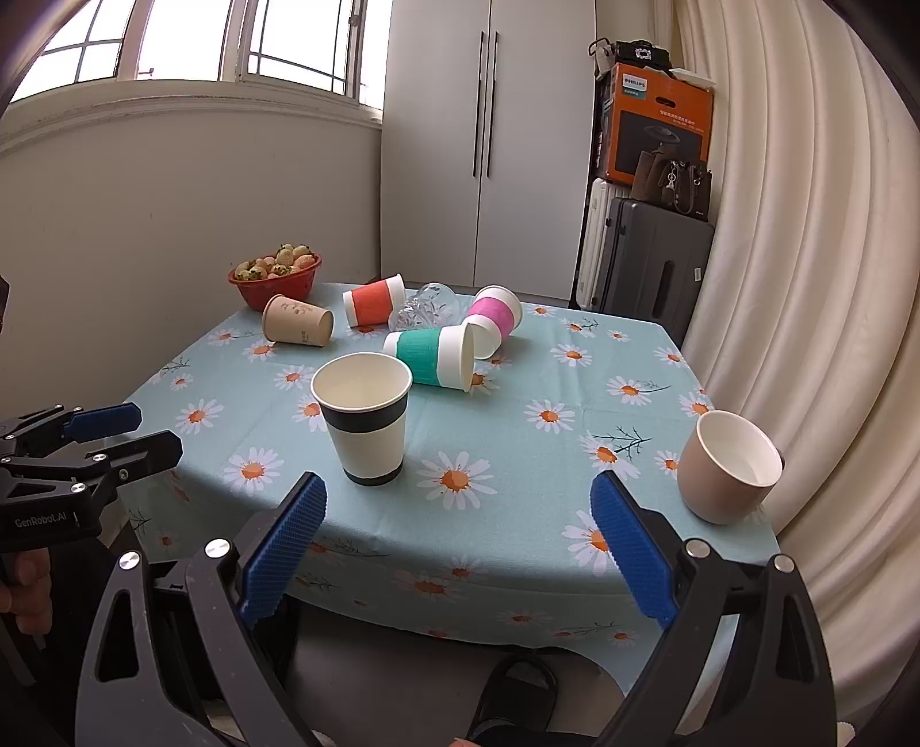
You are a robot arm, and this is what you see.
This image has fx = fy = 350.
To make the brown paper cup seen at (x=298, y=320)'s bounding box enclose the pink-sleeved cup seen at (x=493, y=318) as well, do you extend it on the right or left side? Right
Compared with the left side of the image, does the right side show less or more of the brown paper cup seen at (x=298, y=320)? Less
